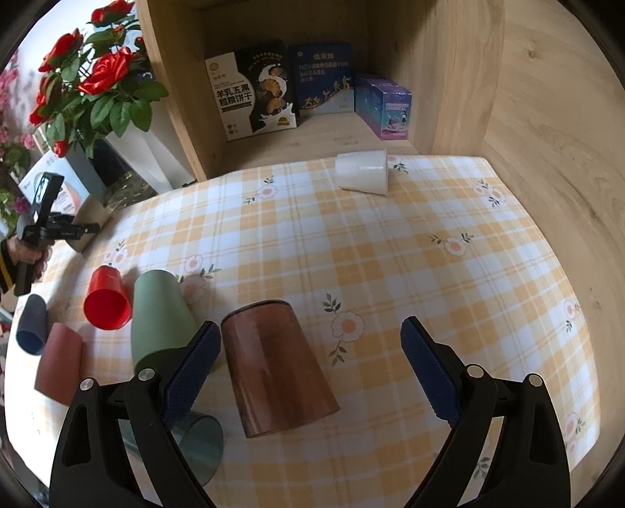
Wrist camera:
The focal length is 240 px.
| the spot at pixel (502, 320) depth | 0.191 m |
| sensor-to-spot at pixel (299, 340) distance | 0.158 m |
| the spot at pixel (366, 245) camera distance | 0.264 m |
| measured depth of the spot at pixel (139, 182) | 0.477 m |
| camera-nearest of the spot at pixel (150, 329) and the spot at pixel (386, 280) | the spot at pixel (150, 329) |
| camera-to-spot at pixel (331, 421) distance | 0.164 m |
